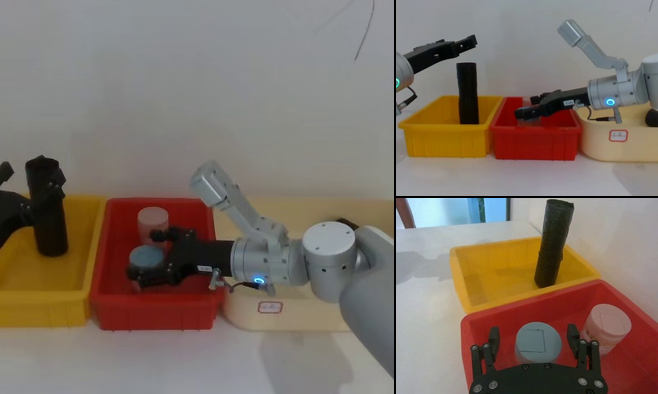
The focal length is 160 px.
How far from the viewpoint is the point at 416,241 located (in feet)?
1.455

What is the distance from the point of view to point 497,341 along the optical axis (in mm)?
160

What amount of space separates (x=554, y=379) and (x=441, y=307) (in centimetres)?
26.2

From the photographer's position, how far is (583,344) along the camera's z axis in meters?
0.147

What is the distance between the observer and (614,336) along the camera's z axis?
0.609 feet

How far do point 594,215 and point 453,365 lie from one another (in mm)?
382

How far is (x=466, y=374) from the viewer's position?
0.514ft

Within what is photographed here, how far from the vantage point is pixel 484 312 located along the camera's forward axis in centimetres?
20.8

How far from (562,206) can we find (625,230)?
5.12 inches

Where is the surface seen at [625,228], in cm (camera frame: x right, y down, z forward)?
(17.4, -12.1, 28.5)

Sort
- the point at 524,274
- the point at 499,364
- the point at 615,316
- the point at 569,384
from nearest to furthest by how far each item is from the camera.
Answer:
the point at 569,384, the point at 615,316, the point at 499,364, the point at 524,274

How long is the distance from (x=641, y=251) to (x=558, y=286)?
15.3cm

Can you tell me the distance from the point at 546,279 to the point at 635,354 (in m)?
0.192

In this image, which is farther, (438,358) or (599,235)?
(599,235)

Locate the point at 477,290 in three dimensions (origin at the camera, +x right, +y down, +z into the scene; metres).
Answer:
(-0.103, -0.012, 0.330)

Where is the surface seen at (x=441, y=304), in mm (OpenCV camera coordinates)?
(-160, 16, 297)

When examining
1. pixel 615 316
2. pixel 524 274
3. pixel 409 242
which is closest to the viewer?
pixel 615 316

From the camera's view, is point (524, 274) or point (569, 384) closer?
point (569, 384)

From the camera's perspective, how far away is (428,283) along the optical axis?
33.2 cm

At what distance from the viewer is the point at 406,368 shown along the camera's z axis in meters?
0.219

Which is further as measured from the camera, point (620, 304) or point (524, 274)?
point (524, 274)

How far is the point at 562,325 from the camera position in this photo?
280mm

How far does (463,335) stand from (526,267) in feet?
0.836
